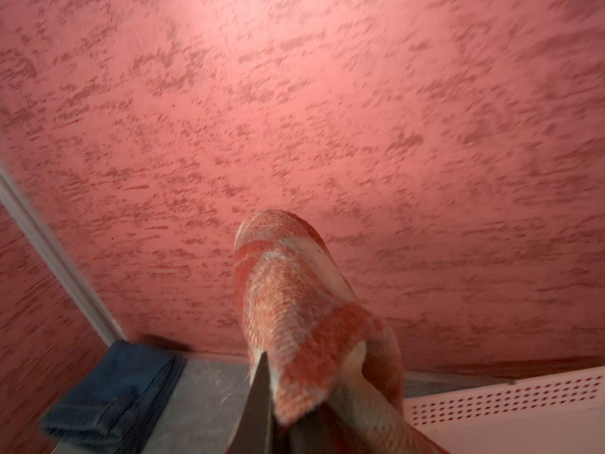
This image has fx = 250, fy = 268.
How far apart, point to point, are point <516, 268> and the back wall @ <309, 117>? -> Going straight from point <516, 268> to the back wall @ <309, 117> covers 0.386m.
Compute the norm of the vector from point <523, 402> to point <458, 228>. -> Straight-line distance, point <523, 402> to point <458, 228>: 0.302m.
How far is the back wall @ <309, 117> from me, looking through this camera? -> The z-distance from the camera to the back wall @ <309, 117> is 0.360m.
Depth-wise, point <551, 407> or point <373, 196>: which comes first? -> From the camera's viewpoint, the closer of point <551, 407> and point <373, 196> is point <373, 196>.
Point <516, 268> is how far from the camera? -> The estimated depth of point <516, 268> from the camera is 0.435m.
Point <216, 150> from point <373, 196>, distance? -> The straight-line distance between point <216, 150> and point <373, 196> is 0.261m.
